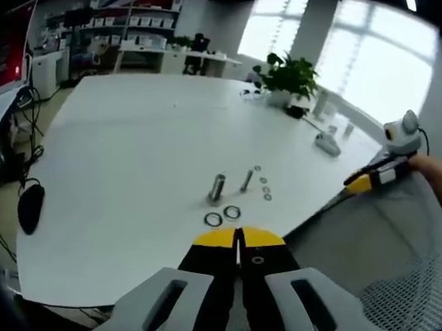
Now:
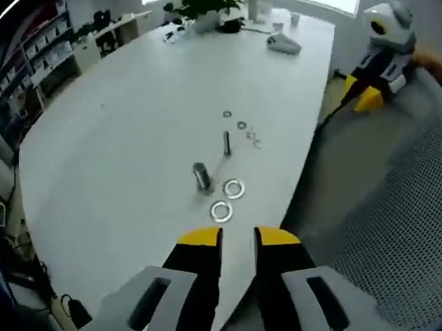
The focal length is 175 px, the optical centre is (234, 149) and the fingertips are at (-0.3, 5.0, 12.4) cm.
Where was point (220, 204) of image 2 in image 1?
[216, 216]
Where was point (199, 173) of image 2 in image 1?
[219, 180]
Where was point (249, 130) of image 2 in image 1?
[267, 186]
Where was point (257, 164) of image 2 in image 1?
[260, 209]
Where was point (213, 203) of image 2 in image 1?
[211, 213]
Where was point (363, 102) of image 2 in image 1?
[353, 183]
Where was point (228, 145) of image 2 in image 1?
[247, 184]
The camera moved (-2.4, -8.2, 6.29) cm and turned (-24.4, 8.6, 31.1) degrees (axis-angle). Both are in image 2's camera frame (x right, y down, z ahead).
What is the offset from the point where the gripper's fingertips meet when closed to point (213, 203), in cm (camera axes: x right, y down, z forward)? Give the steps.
Match in image 1: (211, 213)
Lens distortion: small
With the camera's turn undone = (211, 213) rotated by (24.4, -8.6, -31.1) degrees = (203, 149)
Disparity in y = 149 - 203 = -54 px
Pixels from centre = 149 - 149 = 0 px
Depth = (focal length * move down - pixels from centre * move ahead) / disparity = (175 * (-8.2) - 0 * 6.29) / (-54) = (-1435 - 0) / (-54) = -1435 / (-54) = 26.6 cm
Right of the camera ≈ -3.4 cm
Down from the camera ≈ 8.6 cm
From the fingertips = (right, down, depth) - fingertips = (-3.4, 8.6, 26.6) - (-0.3, 5.0, 12.4) = (-3.1, 3.6, 14.2) cm
Would closing now pinch that exact spot? no
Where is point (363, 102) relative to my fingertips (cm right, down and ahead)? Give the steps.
Match in image 1: (353, 183)
Lens distortion: too large to triangulate
Estimated depth ≈ 18.6 cm
Right of the camera ≈ 17.7 cm
Down from the camera ≈ -6.4 cm
From the fingertips = (right, down, depth) - fingertips = (17.7, -6.4, 18.6) - (-0.3, 5.0, 12.4) = (18.0, -11.4, 6.2) cm
Would closing now pinch that exact spot? no
